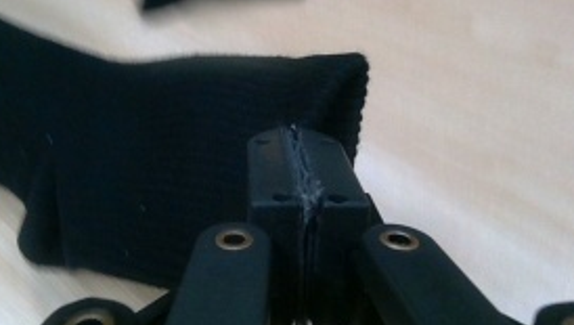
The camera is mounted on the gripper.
1. the surface at [478, 17] vs the surface at [5, 68], which is further away
Use a full sentence.
Of the surface at [478, 17] and the surface at [5, 68], the one sitting further away is the surface at [478, 17].
2. How far off is the surface at [336, 147] from whoever took this picture? Use a full sentence.
From where the picture was taken, the surface at [336, 147] is about 10.4 centimeters away.
3. Measure the straight-line distance from the surface at [336, 147] to the surface at [5, 164]. Use a full sentence.
The distance from the surface at [336, 147] to the surface at [5, 164] is 16.6 centimeters.
4. Distance of the surface at [489, 158] from the lens? Use a full sentence.
From the lens, the surface at [489, 158] is about 23.3 centimeters away.
5. Depth to the surface at [384, 305], please. Use a full sentence.
Seen from the camera, the surface at [384, 305] lies at a depth of 6.6 centimeters.
6. What is the direct line distance between the surface at [384, 305] and the surface at [489, 158]? Use a full sentence.
The surface at [384, 305] and the surface at [489, 158] are 18.9 centimeters apart.
